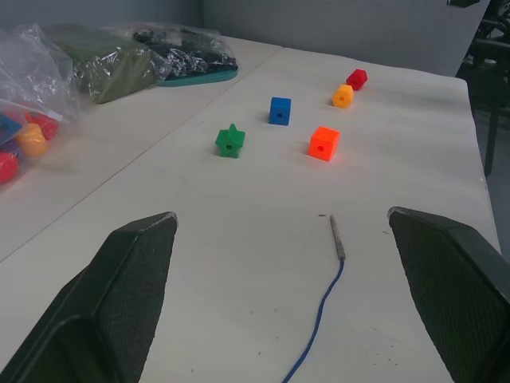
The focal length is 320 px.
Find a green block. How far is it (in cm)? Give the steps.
Pixel: (229, 140)
Endpoints: (223, 156), (235, 127)
Span in pixels = √((235 − 223)² + (156 − 127)²) = 31 px
Physical span ≈ 3.8 cm
Distance from the camera = focal length × physical span ÷ span in pixels = 320 × 3.8 ÷ 31 = 39.2 cm
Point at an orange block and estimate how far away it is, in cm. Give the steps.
Pixel: (324, 140)
Endpoints: (318, 158), (328, 129)
Span in pixels = √((328 − 318)² + (158 − 129)²) = 31 px
Physical span ≈ 3.8 cm
Distance from the camera = focal length × physical span ÷ span in pixels = 320 × 3.8 ÷ 31 = 39.2 cm
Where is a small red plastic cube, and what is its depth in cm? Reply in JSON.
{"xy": [356, 80], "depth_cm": 54.9}
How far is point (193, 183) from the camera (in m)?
0.352
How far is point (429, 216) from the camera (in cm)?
8.7
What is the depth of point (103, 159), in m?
0.384
